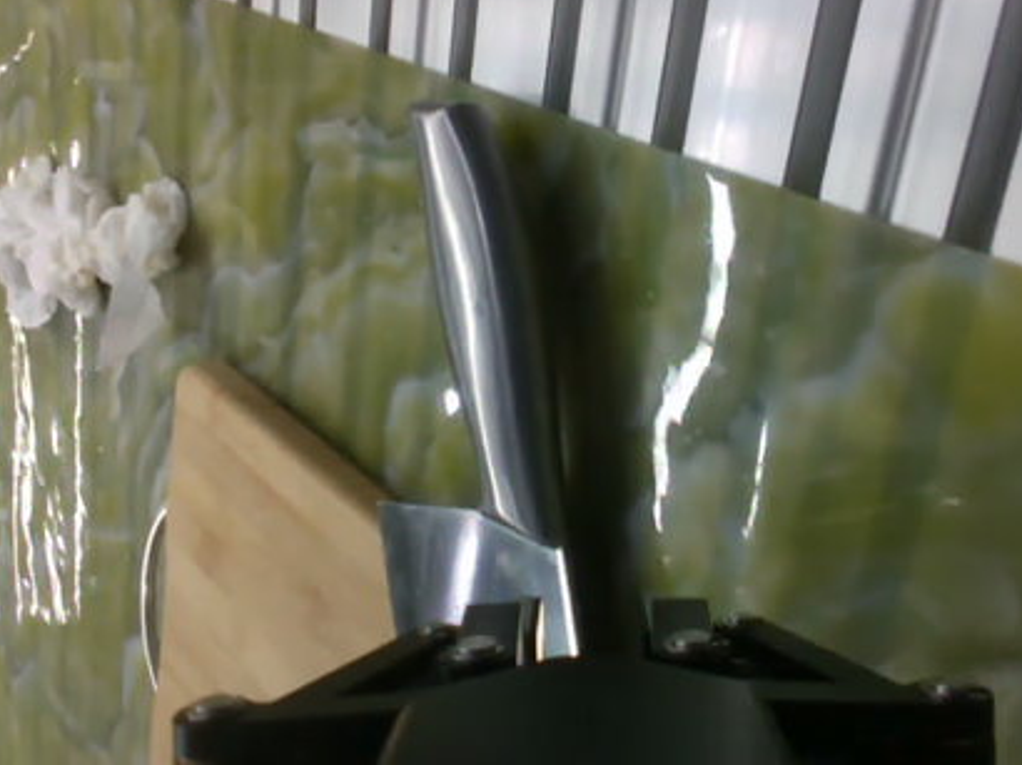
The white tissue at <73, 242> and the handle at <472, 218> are 10.9 in apart.
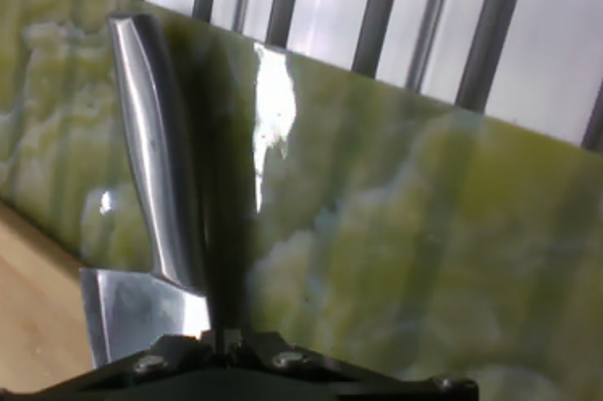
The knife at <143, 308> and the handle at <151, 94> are 3.8 in apart.
